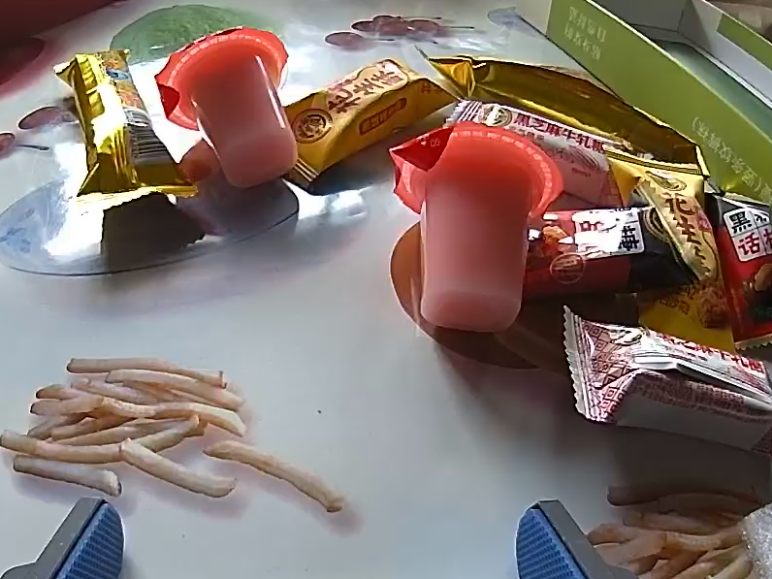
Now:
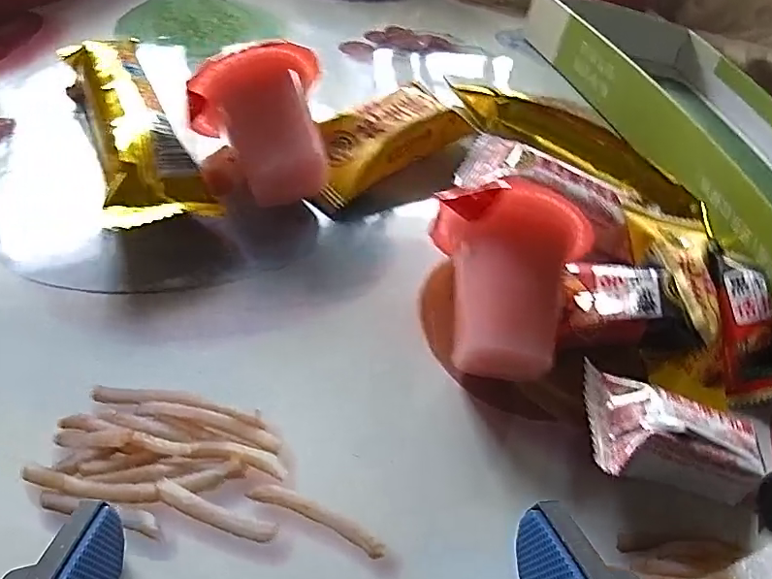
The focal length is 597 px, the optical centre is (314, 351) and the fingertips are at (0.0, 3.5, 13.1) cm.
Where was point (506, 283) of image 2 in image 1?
[466, 230]
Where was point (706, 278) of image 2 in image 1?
[700, 216]
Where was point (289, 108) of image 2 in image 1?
[254, 89]
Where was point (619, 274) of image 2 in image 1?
[600, 217]
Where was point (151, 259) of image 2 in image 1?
[130, 242]
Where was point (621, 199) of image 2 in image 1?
[605, 146]
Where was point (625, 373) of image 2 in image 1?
[613, 320]
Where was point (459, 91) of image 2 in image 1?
[435, 61]
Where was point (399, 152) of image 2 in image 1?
[371, 123]
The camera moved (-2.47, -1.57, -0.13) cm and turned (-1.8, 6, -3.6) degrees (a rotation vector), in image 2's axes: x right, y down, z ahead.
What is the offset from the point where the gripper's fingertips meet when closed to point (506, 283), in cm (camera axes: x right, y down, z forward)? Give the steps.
Match in image 1: (466, 230)
Lens distortion: small
Corrected for the turn = (466, 230) rotated by (1.8, -6, 3.6) degrees = (409, 221)
Disparity in x = 409 − 506 = -97 px
Pixels from centre = 409 − 314 = 95 px
Depth = (focal length × move right − pixels from centre × move ahead) / disparity = (597 × (-2.47) − 95 × (-0.13)) / (-97) = (-1474.59 − (-12.35)) / (-97) = -1462.24 / (-97) = 15.1 cm
Right of the camera ≈ 5.1 cm
Down from the camera ≈ -1.8 cm
Offset = (right, down, depth) − fingertips = (5.1, -1.8, 15.1) − (0.0, 3.5, 13.1) = (5.1, -5.3, 2.0) cm
Between the fingers? no
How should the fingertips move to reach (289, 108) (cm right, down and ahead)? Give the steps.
Match in image 1: (254, 89)
Lens distortion: large, but it mostly cancels out here
Corrected for the turn = (254, 89) rotated by (1.8, -6, 3.6) degrees = (206, 57)
Disparity in x = 206 − 289 = -83 px
Pixels from centre = 206 − 314 = -108 px
Depth = (focal length × move right − pixels from centre × move ahead) / disparity = (597 × (-2.47) − (-108) × (-0.13)) / (-83) = (-1474.59 − 14.04) / (-83) = -1488.63 / (-83) = 17.9 cm
Right of the camera ≈ -0.8 cm
Down from the camera ≈ -7.7 cm
Offset = (right, down, depth) − fingertips = (-0.8, -7.7, 17.9) − (0.0, 3.5, 13.1) = (-0.8, -11.2, 4.8) cm
Between the fingers? no
